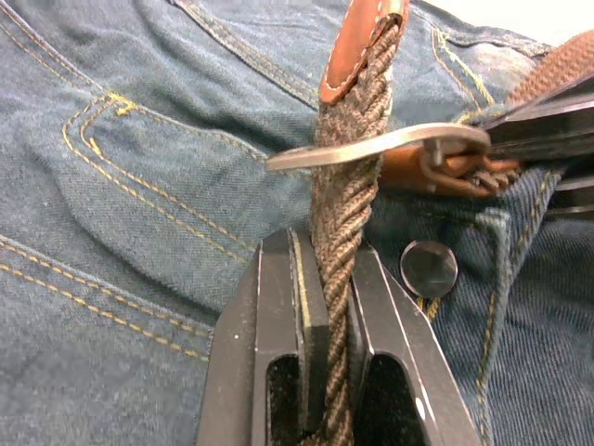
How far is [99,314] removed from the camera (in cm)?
9.9

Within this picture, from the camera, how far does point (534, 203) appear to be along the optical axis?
0.091 meters

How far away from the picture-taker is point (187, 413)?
89 mm

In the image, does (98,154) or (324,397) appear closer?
(324,397)

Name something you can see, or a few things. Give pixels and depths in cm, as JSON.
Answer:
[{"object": "silver buckle", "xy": [370, 147], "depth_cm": 6.6}, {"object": "braided belt", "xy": [342, 200], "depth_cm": 7.0}]

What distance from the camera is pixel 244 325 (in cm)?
6.2

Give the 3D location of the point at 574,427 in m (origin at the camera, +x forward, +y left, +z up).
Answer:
(0.089, -0.070, -0.051)

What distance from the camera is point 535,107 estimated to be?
3.57 inches

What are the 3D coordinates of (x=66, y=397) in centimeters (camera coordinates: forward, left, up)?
(8.8, 5.4, -4.2)

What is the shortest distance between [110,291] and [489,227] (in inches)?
4.11

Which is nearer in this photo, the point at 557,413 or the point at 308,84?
the point at 557,413

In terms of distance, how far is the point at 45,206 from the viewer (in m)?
0.119

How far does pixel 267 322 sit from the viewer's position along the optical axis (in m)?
0.061

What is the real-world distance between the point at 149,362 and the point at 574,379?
11.0 centimetres

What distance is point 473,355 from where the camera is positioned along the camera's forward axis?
9.2cm

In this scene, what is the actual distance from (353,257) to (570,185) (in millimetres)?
65

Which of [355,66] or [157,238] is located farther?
[157,238]

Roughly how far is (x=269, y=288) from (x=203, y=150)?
90 mm
